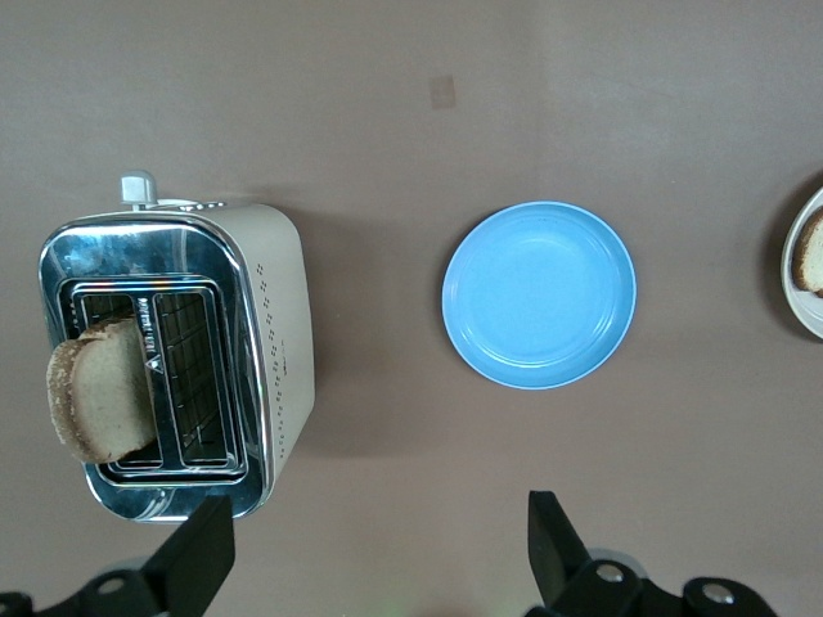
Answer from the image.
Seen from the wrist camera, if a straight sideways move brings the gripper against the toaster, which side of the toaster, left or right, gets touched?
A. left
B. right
B
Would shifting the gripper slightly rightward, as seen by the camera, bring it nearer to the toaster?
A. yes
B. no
B
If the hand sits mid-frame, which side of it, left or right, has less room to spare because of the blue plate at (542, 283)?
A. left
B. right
B
